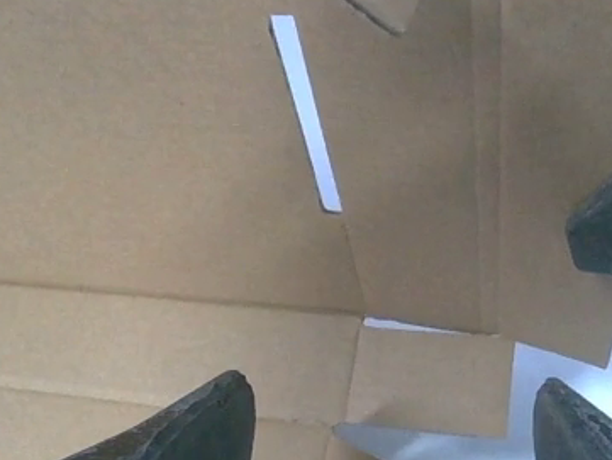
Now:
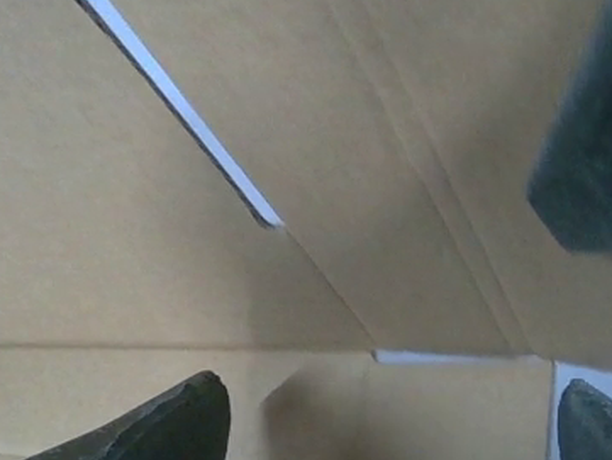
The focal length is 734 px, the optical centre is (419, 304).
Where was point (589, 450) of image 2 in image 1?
on the gripper
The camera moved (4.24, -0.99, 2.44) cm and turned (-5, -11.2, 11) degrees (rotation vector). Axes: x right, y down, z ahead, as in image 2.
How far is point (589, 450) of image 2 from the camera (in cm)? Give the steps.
Match in image 1: it moves with the camera, so can't triangulate
Depth ≈ 12.1 cm
